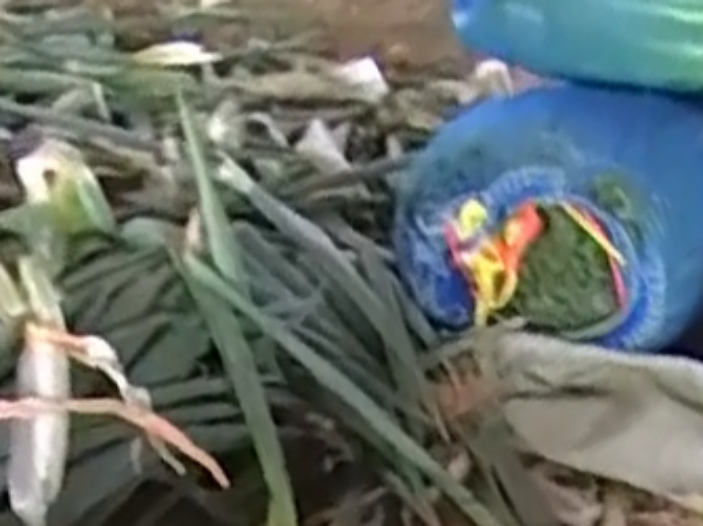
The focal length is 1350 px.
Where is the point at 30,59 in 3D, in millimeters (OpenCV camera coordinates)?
(-500, -317, 2193)

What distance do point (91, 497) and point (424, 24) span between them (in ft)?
6.108

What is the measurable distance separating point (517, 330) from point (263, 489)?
0.352m

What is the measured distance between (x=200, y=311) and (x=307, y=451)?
0.219 metres

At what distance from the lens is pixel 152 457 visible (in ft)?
3.335

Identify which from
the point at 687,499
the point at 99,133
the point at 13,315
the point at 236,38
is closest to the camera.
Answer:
the point at 13,315

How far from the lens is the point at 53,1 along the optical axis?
268.2 centimetres

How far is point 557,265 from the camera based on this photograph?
1.341 meters

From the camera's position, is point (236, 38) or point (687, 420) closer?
point (687, 420)

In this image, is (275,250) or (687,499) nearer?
(687,499)

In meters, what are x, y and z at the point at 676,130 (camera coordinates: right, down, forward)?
(0.370, -0.151, 1.521)

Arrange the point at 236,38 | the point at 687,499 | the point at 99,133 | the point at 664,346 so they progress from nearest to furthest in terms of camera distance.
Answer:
the point at 687,499 → the point at 664,346 → the point at 99,133 → the point at 236,38

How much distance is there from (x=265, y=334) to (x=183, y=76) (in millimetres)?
1102

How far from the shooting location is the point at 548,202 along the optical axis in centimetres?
133.6

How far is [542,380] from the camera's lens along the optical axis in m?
1.383

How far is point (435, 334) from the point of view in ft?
4.730

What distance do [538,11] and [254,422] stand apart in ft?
2.386

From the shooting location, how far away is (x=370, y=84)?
7.435 ft

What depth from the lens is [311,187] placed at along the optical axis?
5.735 feet

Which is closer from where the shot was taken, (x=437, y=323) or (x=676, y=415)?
(x=676, y=415)

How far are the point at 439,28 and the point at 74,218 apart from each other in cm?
159.5

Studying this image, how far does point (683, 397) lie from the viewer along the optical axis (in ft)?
4.337

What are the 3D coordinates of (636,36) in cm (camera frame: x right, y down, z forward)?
(34.0, -27.1, 160.4)
